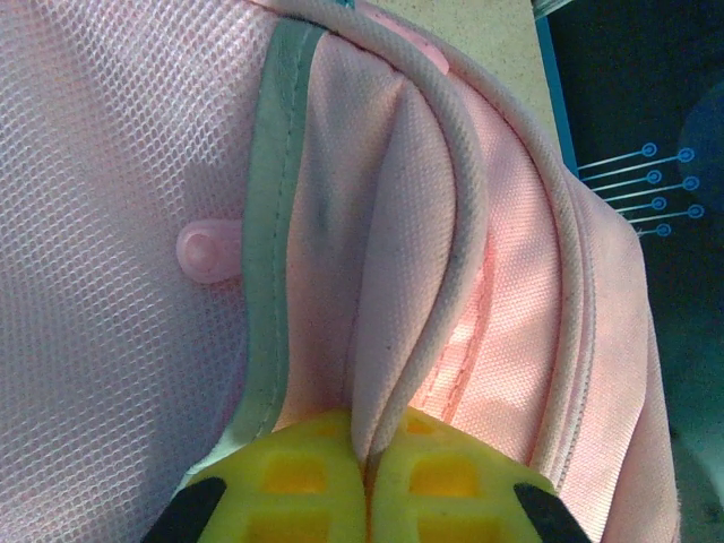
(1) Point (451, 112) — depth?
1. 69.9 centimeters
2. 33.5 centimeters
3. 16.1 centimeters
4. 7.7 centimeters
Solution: 4
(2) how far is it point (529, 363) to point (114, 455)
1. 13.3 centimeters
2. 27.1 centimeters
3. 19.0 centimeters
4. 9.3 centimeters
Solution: 4
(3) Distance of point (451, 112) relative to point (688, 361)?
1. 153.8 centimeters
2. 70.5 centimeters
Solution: 2
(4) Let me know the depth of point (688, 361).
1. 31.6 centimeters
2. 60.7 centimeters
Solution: 2
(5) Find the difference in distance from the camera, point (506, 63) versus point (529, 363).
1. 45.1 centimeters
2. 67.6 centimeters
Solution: 1
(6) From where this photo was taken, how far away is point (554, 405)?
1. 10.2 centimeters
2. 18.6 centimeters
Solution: 1
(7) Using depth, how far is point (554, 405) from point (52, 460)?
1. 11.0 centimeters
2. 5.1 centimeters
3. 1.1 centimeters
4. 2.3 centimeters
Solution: 1
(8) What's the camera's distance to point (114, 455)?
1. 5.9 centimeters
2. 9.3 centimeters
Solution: 2
